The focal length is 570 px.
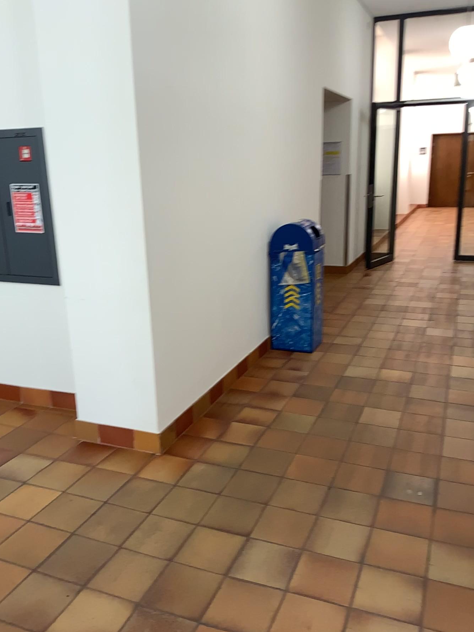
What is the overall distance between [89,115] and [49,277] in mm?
1233

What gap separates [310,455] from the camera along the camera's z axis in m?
3.13

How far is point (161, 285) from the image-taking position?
120 inches

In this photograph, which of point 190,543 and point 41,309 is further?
point 41,309

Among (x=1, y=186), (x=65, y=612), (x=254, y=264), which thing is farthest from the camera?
(x=254, y=264)

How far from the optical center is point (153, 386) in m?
3.10

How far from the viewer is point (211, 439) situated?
3.31 meters

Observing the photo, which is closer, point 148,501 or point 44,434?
point 148,501

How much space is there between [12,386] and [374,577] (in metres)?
2.89

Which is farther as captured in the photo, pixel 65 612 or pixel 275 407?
pixel 275 407

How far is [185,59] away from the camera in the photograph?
10.1 ft

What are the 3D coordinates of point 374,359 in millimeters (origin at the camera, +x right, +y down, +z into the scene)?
(1095, 351, 4530)

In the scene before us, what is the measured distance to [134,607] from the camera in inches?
82.8

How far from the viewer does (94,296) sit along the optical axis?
10.3ft

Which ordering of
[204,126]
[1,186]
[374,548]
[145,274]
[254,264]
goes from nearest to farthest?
1. [374,548]
2. [145,274]
3. [204,126]
4. [1,186]
5. [254,264]

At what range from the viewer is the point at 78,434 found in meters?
3.40

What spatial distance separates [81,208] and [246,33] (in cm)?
183

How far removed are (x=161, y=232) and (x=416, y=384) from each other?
7.14 feet

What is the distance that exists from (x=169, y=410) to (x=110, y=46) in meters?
1.95

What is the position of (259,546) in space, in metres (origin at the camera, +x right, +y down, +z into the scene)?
(0.10, 0.98, 2.41)

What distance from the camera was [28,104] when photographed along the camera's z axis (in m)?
3.40

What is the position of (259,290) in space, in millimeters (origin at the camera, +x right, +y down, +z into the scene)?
(181, -201, 4512)

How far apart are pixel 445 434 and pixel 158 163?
2227 millimetres
